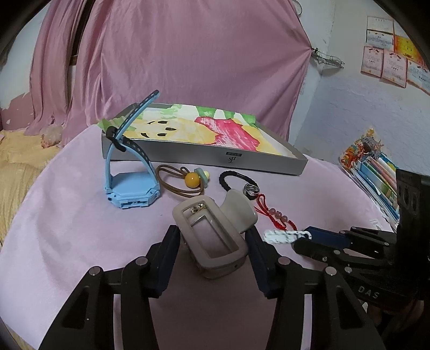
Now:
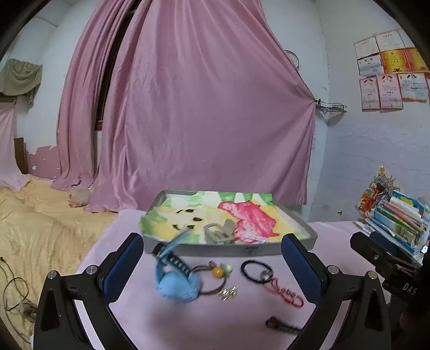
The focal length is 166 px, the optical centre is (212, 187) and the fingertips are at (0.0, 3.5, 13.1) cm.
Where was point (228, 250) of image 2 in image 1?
[204, 154]
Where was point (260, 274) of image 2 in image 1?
[244, 188]
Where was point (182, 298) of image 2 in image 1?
[143, 201]
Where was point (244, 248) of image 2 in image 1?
[224, 153]
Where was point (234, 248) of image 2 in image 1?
[211, 152]
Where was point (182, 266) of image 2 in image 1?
[141, 151]
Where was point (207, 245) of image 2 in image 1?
[180, 143]
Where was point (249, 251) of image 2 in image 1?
[231, 158]
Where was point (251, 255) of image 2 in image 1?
[232, 166]
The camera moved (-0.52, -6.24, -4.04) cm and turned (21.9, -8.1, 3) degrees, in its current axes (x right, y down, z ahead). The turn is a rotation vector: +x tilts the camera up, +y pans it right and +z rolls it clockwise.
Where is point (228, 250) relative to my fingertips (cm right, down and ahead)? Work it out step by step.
Same point in image 1: (204, 154)
Lens distortion: too large to triangulate
Depth ≈ 25.5 cm
Right of the camera ≈ 2.5 cm
Down from the camera ≈ 10.2 cm
Offset = (right, down, depth) - fingertips = (2.5, 10.2, 25.5) - (0.0, 3.5, 13.1) = (2.5, 6.7, 12.4) cm
Is that point where the fingertips would close? no
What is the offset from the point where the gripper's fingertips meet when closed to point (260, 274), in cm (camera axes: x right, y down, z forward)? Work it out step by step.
Same point in image 1: (244, 188)
Lens distortion: too large to triangulate
Depth ≈ 23.2 cm
Right of the camera ≈ 7.7 cm
Down from the camera ≈ 13.9 cm
Offset = (right, down, depth) - fingertips = (7.7, 13.9, 23.2) - (0.0, 3.5, 13.1) = (7.7, 10.4, 10.1) cm
Is that point where the fingertips would close? no
